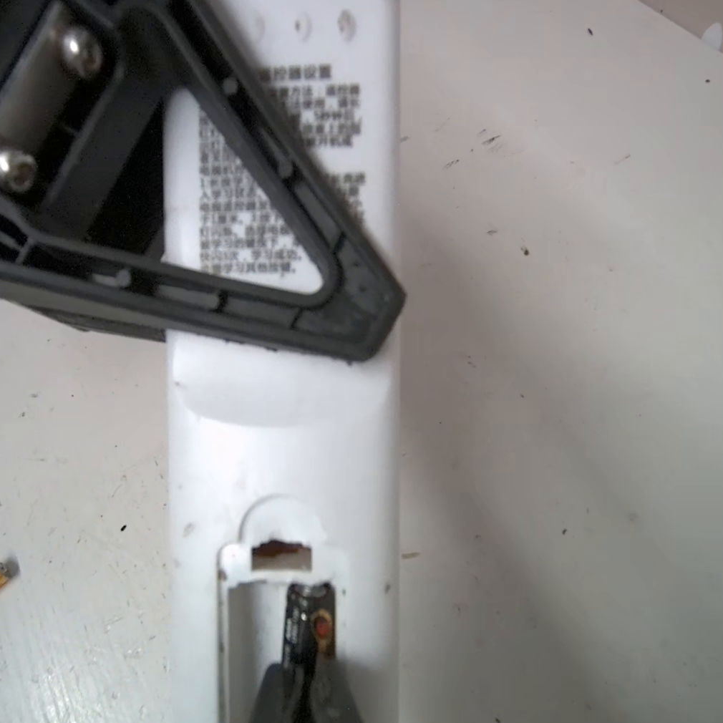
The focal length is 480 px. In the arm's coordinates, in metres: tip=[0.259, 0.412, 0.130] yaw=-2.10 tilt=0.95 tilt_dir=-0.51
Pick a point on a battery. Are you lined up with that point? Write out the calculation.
Battery: pixel (1, 571)
Where the gripper would land, going straight down: (311, 685)
Offset right in the image: about -0.141 m
Offset up in the image: about 0.043 m
Image right, in the arm's axes = (cos(yaw), sin(yaw)) = (cos(-2.10), sin(-2.10)) = (-0.505, -0.863)
Image up, in the arm's axes = (-sin(yaw), cos(yaw)) = (0.863, -0.505)
Move = offset right * image right + offset up * image up = -0.141 * (-0.505, -0.863) + 0.043 * (0.863, -0.505) = (0.108, 0.100) m
Goal = tip + move = (0.259, 0.412) + (0.108, 0.100) = (0.367, 0.512) m
Distance to move = sqrt(0.108^2 + 0.100^2) = 0.147 m
Lined up (within 0.02 m)? 0.147 >= 0.02, so no
